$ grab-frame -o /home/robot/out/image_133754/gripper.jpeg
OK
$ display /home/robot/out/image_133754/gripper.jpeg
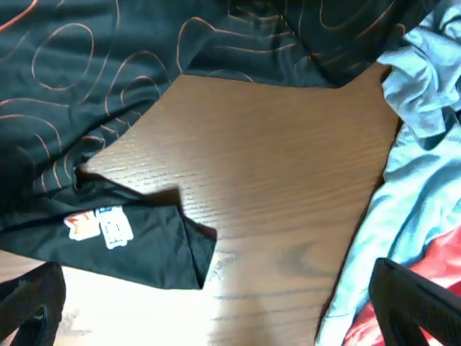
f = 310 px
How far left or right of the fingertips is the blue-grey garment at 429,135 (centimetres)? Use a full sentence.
The left/right displacement of the blue-grey garment at 429,135 relative to the tool tip is 18.3 cm to the right.
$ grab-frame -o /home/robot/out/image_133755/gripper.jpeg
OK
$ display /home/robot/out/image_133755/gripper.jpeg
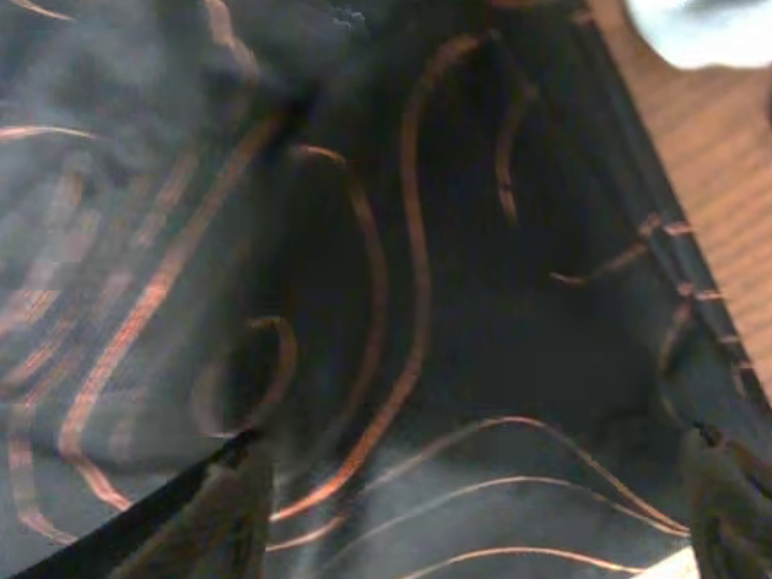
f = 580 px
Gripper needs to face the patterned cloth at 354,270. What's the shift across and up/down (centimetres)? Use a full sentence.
The alignment correction needed for the patterned cloth at 354,270 in the gripper's frame is 2.5 cm to the left and 2.0 cm up.
